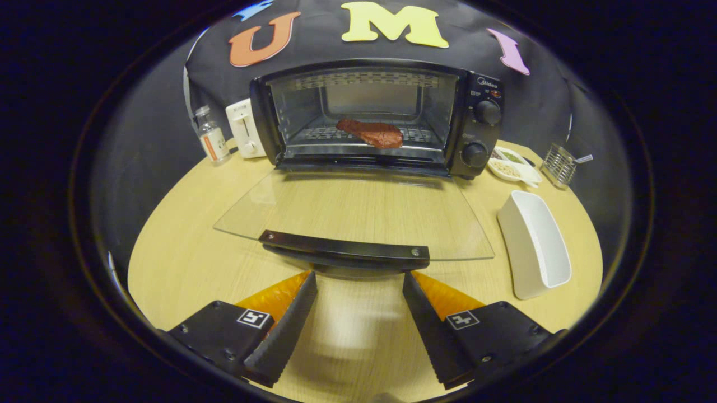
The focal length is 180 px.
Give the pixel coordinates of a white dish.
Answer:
[535, 243]

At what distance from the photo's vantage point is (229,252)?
16.3 centimetres

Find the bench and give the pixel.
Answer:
(185, 263)

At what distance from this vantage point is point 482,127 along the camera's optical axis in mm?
175

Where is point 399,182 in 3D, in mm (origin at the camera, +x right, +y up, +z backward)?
(55, 39, -272)

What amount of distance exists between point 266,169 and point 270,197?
110mm

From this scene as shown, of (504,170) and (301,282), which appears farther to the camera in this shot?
(504,170)

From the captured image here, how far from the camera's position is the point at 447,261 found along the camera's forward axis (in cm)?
15.9

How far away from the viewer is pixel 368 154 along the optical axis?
10.09 inches

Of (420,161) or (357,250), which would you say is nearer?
(357,250)

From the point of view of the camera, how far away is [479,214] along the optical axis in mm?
211

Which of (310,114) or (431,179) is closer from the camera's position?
(431,179)

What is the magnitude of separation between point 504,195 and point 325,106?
1.467 feet

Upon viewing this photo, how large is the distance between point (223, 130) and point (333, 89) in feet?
1.81

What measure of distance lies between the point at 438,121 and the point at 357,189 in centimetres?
18.6

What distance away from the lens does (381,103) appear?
1.204 ft

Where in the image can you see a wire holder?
[558, 165]

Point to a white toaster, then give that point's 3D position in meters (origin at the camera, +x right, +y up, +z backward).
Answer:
(245, 127), at (-0.244, 0.181, -0.277)

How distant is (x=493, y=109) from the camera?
0.14 m

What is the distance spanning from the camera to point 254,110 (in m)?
0.19

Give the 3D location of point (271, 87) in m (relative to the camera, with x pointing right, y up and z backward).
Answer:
(-0.132, 0.193, -0.176)

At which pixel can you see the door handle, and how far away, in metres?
(344,250), 0.129 metres

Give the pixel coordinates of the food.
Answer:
(371, 132)
